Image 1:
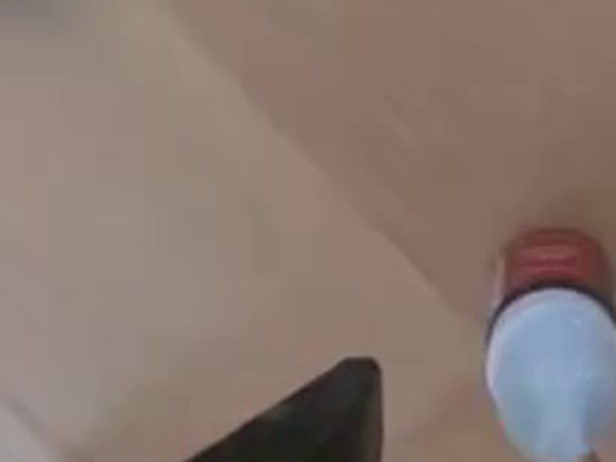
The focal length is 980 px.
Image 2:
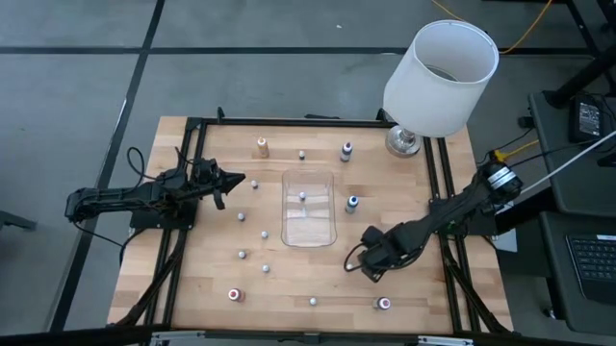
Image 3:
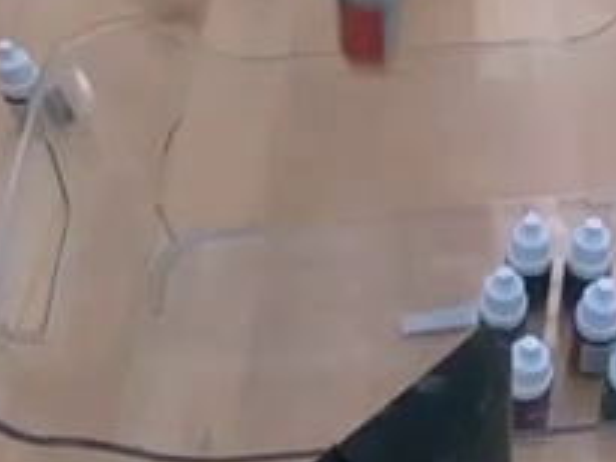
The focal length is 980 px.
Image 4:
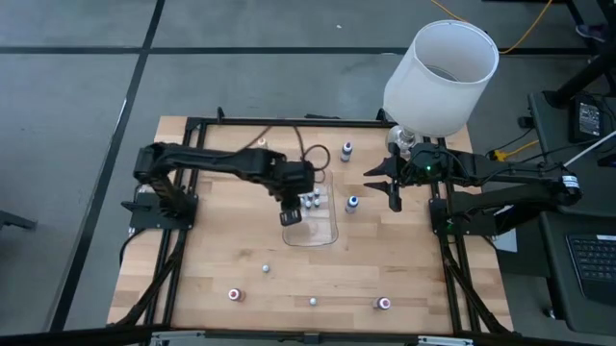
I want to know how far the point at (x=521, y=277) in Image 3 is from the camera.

About 37.7 centimeters from the camera.

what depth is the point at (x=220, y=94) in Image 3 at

Maybe 50.0 centimeters.

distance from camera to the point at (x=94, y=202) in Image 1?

Somewhere near 16.5 centimeters.

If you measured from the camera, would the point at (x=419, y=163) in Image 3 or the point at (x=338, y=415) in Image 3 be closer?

Should be the point at (x=338, y=415) in Image 3.

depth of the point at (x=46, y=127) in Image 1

16.3 centimeters.

